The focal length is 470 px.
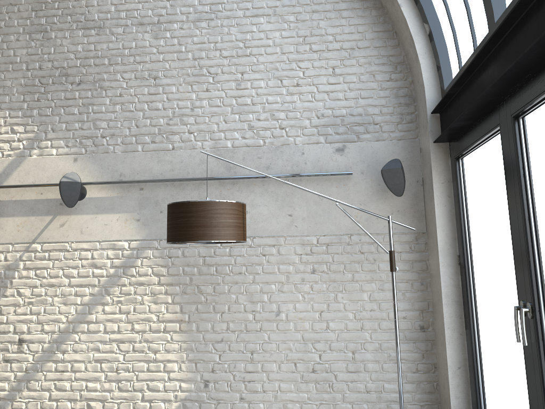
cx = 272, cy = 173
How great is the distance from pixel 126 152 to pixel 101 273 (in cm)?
109

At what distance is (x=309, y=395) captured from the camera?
12.3 ft

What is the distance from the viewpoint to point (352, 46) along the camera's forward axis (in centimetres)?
420

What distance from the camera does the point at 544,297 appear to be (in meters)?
2.25

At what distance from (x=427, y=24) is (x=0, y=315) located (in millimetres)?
4366

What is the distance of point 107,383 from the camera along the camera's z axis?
12.9ft

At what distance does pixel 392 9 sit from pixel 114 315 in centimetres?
354

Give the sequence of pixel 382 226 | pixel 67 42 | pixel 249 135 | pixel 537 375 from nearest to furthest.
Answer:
pixel 537 375, pixel 382 226, pixel 249 135, pixel 67 42

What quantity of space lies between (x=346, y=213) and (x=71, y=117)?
2692mm

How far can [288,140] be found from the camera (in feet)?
13.5

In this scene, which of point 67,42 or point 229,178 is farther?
point 67,42

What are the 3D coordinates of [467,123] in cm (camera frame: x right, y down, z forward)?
(128, -33, 309)

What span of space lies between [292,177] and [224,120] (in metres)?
0.81

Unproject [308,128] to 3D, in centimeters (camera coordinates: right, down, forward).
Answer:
(32, -40, 412)

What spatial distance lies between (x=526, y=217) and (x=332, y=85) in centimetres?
221

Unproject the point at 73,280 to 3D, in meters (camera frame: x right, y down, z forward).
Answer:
(-1.73, 0.93, 4.10)

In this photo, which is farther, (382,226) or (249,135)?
(249,135)

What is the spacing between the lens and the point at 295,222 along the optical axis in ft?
13.1

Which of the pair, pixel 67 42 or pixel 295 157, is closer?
pixel 295 157

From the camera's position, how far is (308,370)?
12.4 feet

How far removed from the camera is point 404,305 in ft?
12.4

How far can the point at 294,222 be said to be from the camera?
3991 mm

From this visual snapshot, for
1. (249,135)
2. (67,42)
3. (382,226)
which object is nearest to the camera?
(382,226)
